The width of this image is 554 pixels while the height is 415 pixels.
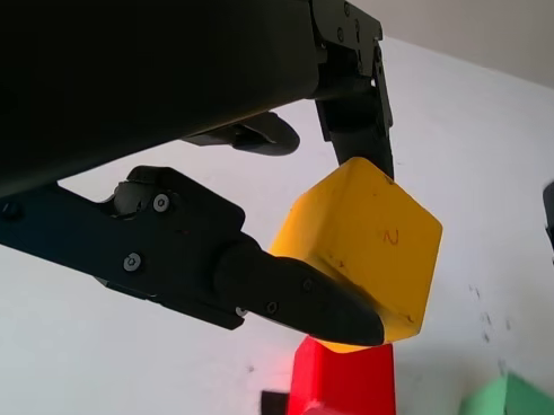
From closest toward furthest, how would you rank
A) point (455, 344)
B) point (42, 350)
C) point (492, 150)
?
1. point (42, 350)
2. point (455, 344)
3. point (492, 150)

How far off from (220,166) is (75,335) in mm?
157

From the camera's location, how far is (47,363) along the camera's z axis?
0.731 ft

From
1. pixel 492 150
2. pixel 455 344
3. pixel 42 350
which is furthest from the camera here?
pixel 492 150

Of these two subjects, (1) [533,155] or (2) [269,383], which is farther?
(1) [533,155]

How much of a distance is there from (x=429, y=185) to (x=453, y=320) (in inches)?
4.79

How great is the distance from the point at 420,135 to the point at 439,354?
0.211m

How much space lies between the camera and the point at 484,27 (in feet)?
1.774

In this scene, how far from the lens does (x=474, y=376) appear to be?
0.292 m

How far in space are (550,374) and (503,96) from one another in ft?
1.104

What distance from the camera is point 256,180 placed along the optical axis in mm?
339

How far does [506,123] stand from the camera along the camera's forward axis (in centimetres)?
48.4

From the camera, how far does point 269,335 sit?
0.264m

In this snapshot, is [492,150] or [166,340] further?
[492,150]

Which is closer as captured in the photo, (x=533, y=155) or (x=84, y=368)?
(x=84, y=368)

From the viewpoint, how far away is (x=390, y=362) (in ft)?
0.754

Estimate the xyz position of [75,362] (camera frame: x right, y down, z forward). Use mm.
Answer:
(-102, 79, 227)

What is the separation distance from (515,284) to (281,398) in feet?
0.712

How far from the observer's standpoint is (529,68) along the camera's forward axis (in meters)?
0.575

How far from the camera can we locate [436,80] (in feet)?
1.624

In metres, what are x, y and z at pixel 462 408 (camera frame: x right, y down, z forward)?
(0.112, 0.122, 0.270)

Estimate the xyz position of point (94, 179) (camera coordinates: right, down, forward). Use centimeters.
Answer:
(-11.8, -1.8, 28.5)

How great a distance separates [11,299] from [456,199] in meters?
0.338
